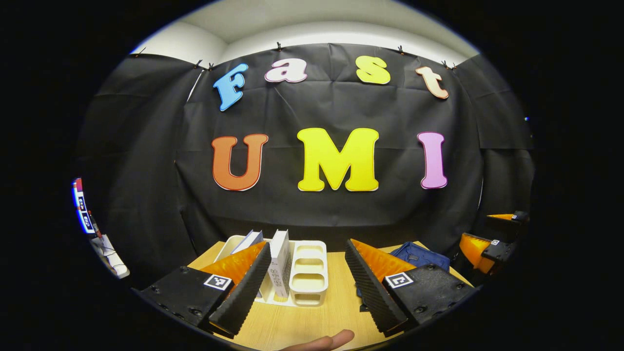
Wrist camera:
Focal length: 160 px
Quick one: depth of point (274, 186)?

0.603 m

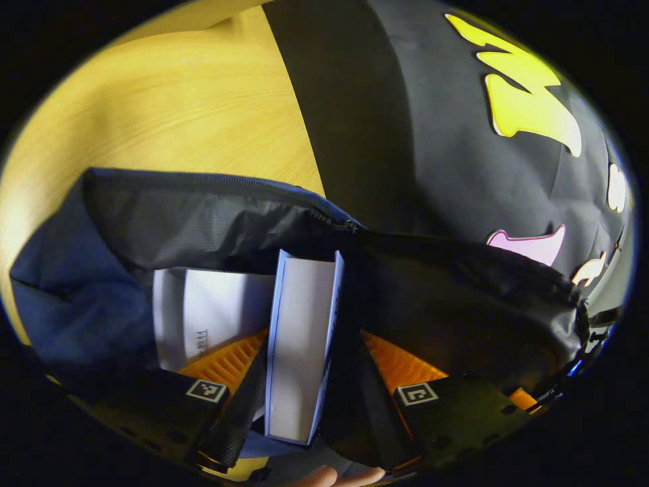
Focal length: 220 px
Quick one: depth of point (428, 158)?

0.294 m

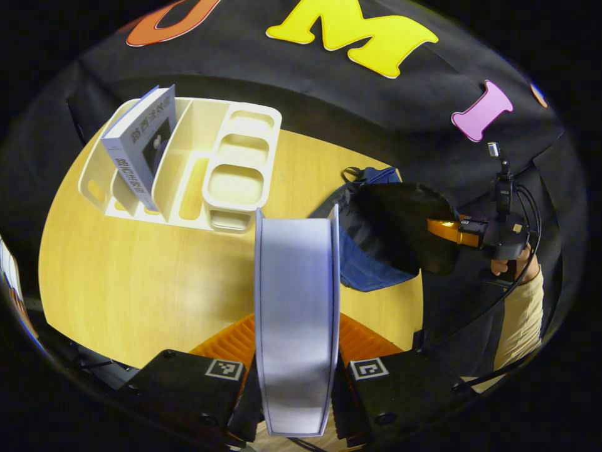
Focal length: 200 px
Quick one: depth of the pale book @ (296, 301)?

0.085 m

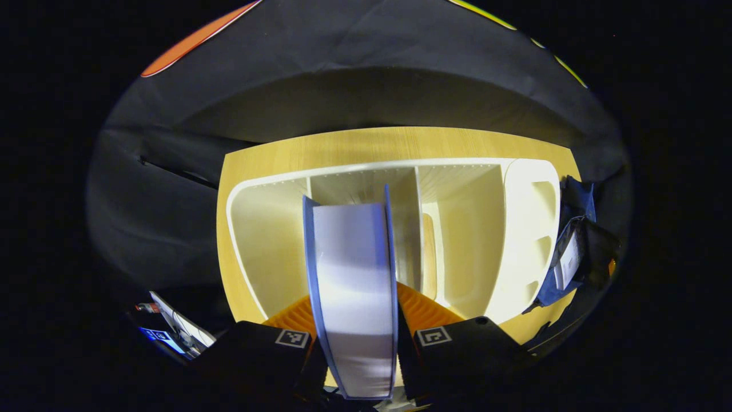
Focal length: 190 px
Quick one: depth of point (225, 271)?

0.300 m

